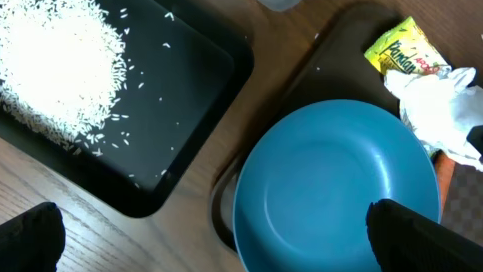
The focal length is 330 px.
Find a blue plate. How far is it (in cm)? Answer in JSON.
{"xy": [338, 158], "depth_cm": 34.0}
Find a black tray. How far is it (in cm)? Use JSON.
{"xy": [192, 74], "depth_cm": 32.5}
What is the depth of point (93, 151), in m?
0.309
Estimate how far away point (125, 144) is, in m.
0.313
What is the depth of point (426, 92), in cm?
33.2
